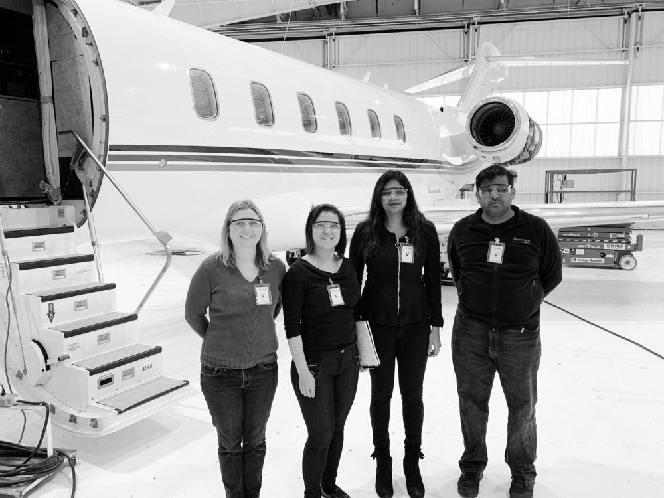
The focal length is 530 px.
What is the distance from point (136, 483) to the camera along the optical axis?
347cm

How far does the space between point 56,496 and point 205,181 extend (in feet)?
10.3

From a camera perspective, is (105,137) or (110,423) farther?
(105,137)

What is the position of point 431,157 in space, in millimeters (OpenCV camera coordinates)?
(1953, -1796, 10508)

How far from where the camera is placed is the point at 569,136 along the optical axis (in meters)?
22.3

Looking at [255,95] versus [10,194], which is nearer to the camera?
[10,194]

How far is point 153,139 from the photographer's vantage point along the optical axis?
4.88 metres

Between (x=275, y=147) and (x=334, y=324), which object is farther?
(x=275, y=147)

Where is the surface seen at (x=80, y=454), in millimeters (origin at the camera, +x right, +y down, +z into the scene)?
(-1815, 1480, 3848)

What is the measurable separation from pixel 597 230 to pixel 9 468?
1295 cm

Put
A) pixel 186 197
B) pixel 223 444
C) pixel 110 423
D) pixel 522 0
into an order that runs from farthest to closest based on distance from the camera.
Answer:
pixel 522 0, pixel 186 197, pixel 110 423, pixel 223 444

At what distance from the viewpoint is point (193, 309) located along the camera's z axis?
2840mm

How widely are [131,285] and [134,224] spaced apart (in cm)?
565

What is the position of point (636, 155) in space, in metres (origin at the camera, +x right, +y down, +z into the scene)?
(12.39, -3.80, 21.73)

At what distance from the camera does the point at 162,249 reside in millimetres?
15578

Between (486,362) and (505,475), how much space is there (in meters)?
0.87

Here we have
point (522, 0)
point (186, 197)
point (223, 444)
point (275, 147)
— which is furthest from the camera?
point (522, 0)

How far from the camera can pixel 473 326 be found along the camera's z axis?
3.29m

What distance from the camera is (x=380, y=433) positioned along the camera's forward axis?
3.23m

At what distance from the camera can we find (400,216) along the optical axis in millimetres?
3281

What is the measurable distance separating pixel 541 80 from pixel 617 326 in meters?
17.4

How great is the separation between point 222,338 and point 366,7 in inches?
875

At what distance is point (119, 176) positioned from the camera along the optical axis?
4703 mm
